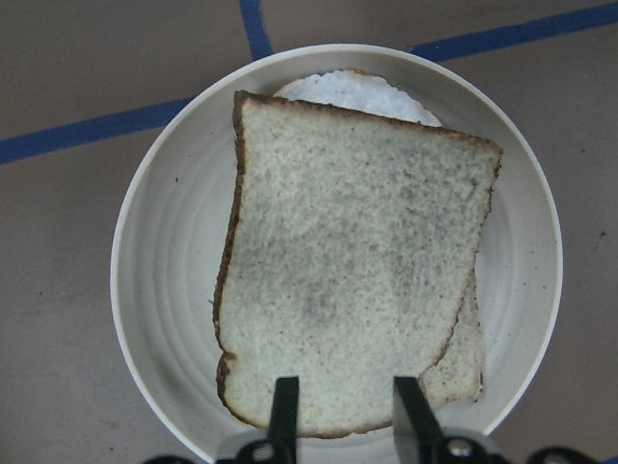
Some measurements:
1. Advance the TCP 10 centimetres along its approach direction: would it remain short of the plate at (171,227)?
no
2. Which way should you move, and how far in each direction, so you point directly at the plate? In cm, please. A rough figure will do. Use a full sentence.
The lateral and vertical move bringing the gripper in line with the plate is 7 centimetres left and 5 centimetres up.
3. If the gripper moves 7.9 centimetres in the direction it points, is it still short of the bread at (361,208), or not?
no
4. what in-plane offset gets the end effector aligned with the bread at (361,208) in the wrist cam view
In cm, please. A rough figure will do. Use a full sentence.
Aiming the tool tip at the bread at (361,208) without moving forward requires 1 centimetre right and 6 centimetres up.
